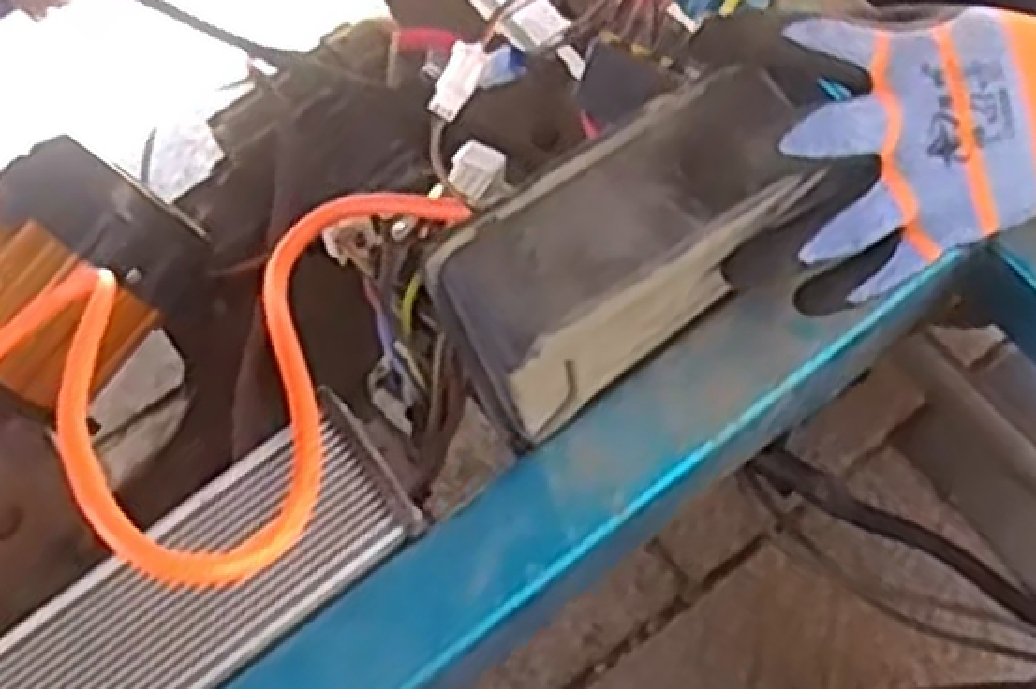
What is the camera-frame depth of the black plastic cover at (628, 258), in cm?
53.4
